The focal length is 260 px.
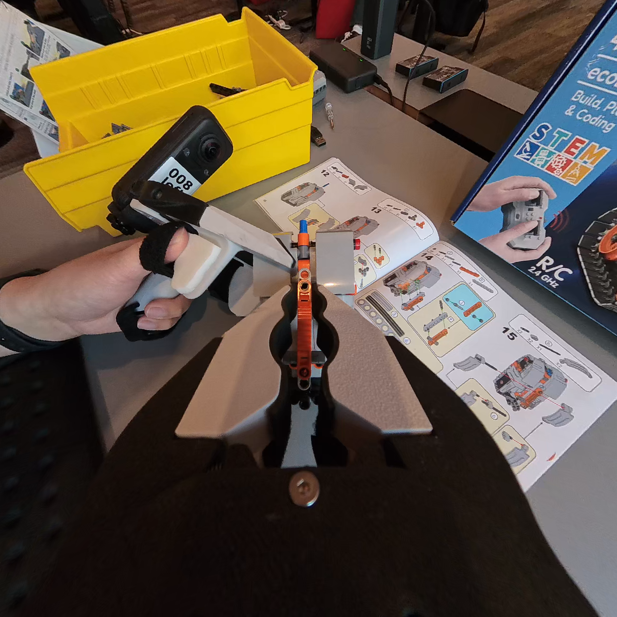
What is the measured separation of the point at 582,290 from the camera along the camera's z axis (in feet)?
0.654

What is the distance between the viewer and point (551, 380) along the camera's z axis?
20.3 cm

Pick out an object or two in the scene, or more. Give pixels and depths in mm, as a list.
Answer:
- narrow orange holed beam (304, 320): 137 mm
- open white instruction booklet (467, 334): 223 mm
- grey tabletop (384, 140): 359 mm
- black power brick (344, 68): 417 mm
- blue printed cardboard box (550, 167): 190 mm
- yellow plastic bin (167, 83): 363 mm

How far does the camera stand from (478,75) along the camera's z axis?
0.417 meters

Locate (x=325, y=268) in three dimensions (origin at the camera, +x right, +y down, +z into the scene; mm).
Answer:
(11, -25, 162)

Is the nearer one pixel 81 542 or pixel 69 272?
pixel 81 542

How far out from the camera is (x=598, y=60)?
16.0 centimetres

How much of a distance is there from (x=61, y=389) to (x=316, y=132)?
41.1cm

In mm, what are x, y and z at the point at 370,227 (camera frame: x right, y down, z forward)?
(65, -85, 273)

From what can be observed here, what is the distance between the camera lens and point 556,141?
18.4 cm

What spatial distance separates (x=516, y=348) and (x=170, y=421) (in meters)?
0.257

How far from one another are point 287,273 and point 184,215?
0.076 metres

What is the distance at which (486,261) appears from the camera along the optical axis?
0.259 m

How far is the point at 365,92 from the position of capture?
41.8 centimetres

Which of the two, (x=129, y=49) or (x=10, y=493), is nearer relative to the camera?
(x=10, y=493)

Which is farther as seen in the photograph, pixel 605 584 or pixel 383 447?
pixel 605 584

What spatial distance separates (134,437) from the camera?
63 mm

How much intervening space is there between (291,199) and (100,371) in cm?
26.9
